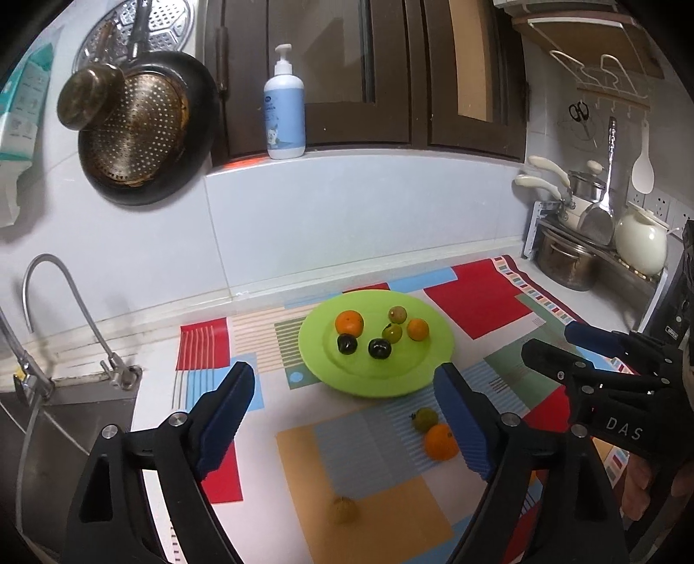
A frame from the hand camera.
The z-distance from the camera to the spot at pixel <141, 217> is 30.0 centimetres.
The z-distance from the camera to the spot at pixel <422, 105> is 41.1 centimetres.
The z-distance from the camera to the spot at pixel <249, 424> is 27.2 centimetres.
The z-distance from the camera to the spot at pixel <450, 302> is 45.9 centimetres.
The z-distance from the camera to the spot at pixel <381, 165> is 39.2 centimetres.
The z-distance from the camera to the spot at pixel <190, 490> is 4.4 centimetres.
